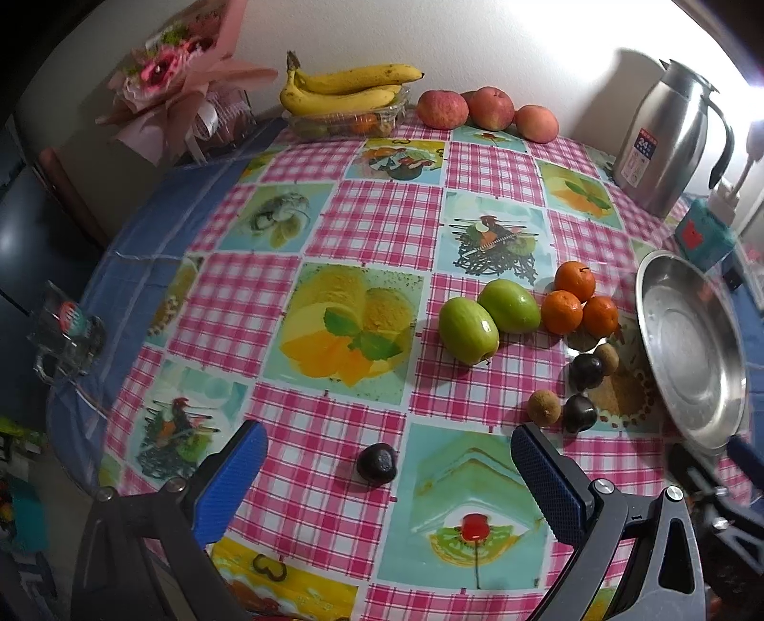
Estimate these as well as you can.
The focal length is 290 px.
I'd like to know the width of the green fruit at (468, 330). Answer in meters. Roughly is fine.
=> ~0.04 m
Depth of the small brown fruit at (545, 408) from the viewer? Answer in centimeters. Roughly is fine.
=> ~18 cm
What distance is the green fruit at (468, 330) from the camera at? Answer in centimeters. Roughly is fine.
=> ~19 cm
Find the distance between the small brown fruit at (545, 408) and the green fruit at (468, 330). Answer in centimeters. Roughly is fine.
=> ~8 cm
